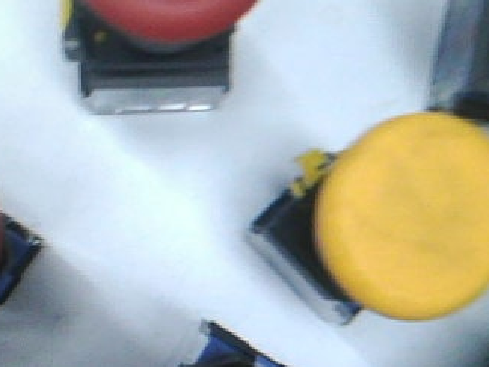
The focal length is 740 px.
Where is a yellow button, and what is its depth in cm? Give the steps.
Location: (418, 201)
Opposite edges: (358, 142), (481, 291)
Size in pixels = sqrt((481 - 358)^2 + (291 - 142)^2) = 193 px
Real size: about 3.5 cm
Depth = focal length * real size / size in pixels = 740 * 3.5 / 193 = 13.4 cm
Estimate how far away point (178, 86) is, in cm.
17.4
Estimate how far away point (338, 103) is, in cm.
20.8
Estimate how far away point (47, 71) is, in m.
0.195
